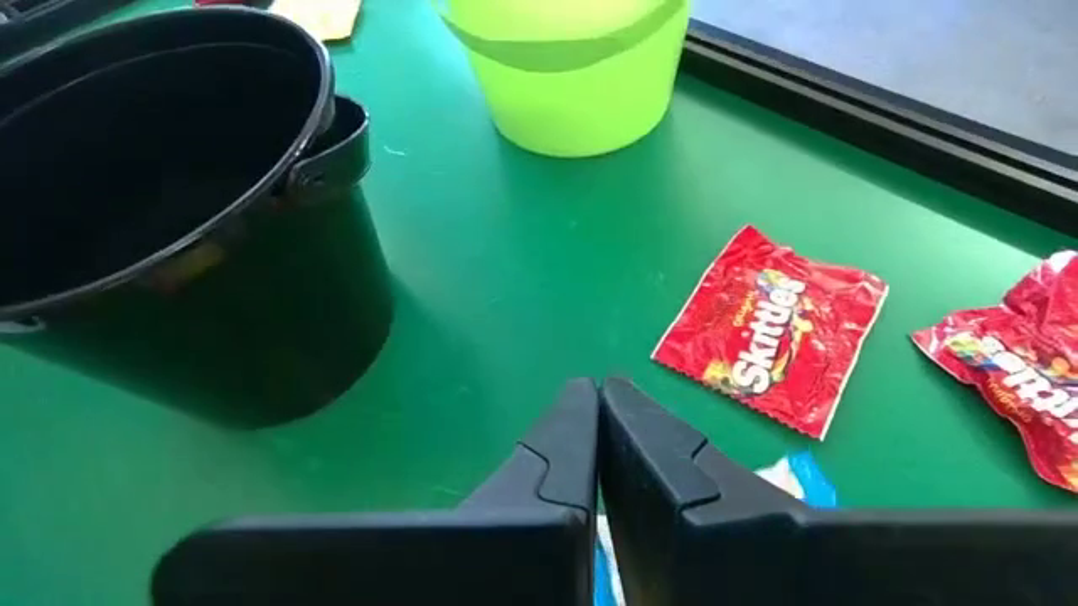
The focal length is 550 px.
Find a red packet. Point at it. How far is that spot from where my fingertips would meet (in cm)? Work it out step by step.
Where the fingertips would meet: pixel (603, 396), depth ≈ 10.9 cm
Red packet: pixel (765, 335), depth ≈ 22.8 cm
Ahead = object depth − fingertip depth = 22.8 − 10.9 = 11.9 cm
Right of the fingertips ≈ 7.9 cm
Down from the fingertips ≈ -0.5 cm
Straight-line distance = √(ahead² + right² + down²) = √(11.9² + 7.9² + (-0.5)²) = 14.3 cm
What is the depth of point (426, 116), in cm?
34.7
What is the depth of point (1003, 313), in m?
0.219
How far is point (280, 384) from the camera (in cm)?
20.6
